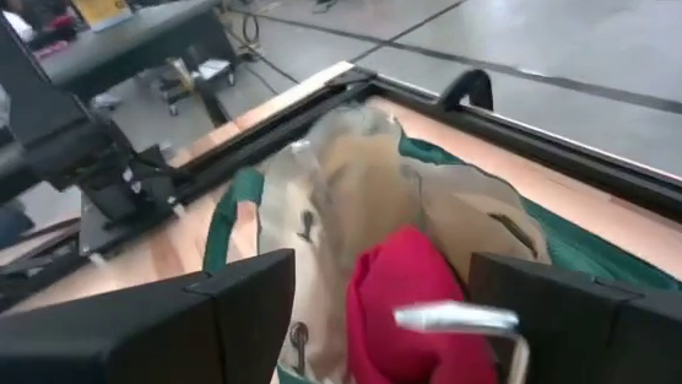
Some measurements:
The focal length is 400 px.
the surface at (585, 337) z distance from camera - 6.7 cm
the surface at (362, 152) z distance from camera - 24.0 cm
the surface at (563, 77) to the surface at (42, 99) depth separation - 162.8 cm
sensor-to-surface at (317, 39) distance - 370.8 cm
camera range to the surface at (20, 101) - 40.1 cm
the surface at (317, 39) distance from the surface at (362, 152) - 374.0 cm
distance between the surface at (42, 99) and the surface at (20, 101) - 1.9 cm
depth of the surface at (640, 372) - 5.7 cm
